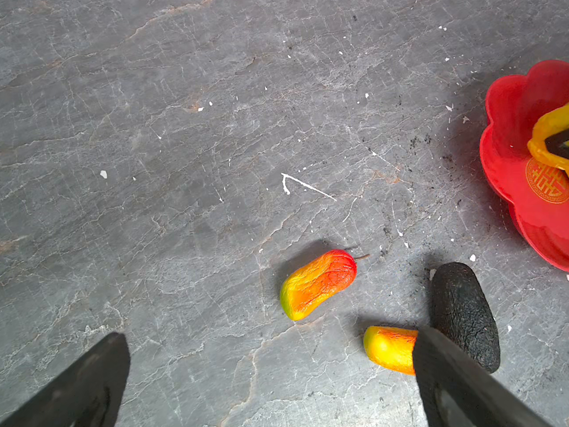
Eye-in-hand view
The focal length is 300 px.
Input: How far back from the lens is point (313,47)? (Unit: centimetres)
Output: Around 39.1 centimetres.
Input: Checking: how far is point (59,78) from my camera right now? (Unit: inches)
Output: Estimated at 13.5 inches.
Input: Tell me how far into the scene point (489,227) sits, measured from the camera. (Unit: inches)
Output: The camera is 14.0 inches from point (489,227).
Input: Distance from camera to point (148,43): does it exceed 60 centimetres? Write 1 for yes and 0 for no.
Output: 0
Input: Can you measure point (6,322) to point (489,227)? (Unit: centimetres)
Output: Best guess: 51.3 centimetres.
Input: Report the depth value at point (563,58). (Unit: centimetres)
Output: Looks like 43.1 centimetres.
